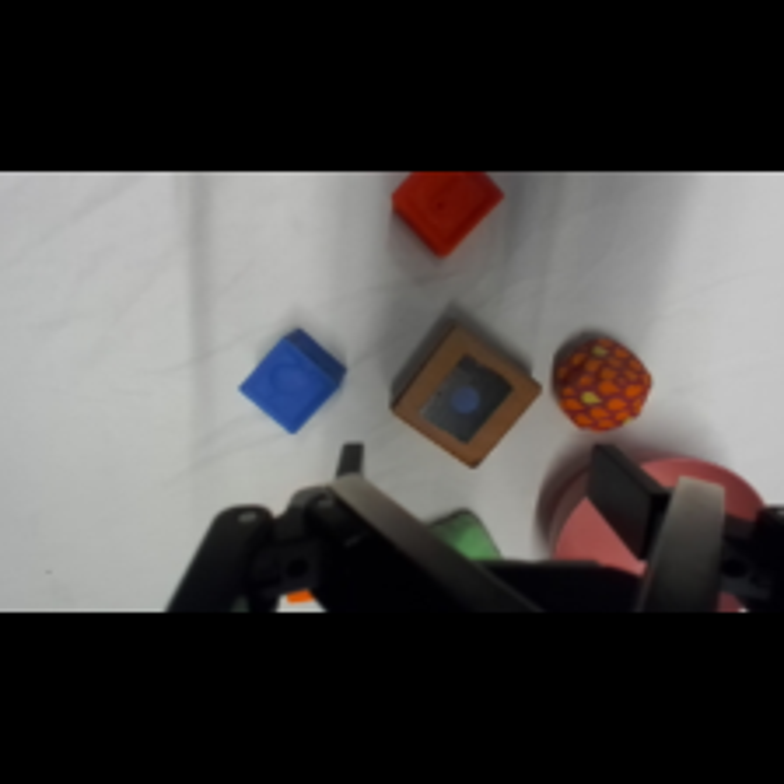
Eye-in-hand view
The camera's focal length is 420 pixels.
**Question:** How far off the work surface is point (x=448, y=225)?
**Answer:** 0.028 metres

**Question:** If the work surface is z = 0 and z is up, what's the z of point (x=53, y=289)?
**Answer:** 0.000 metres

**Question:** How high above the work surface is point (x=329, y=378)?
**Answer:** 0.048 metres

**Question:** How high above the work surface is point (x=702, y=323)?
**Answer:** 0.000 metres

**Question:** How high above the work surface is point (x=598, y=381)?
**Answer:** 0.046 metres

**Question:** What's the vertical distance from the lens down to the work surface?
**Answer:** 0.364 metres

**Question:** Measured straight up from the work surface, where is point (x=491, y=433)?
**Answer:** 0.037 metres

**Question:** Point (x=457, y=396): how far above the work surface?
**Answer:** 0.037 metres

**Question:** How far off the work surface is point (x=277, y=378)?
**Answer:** 0.048 metres

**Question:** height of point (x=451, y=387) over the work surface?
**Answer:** 0.037 metres

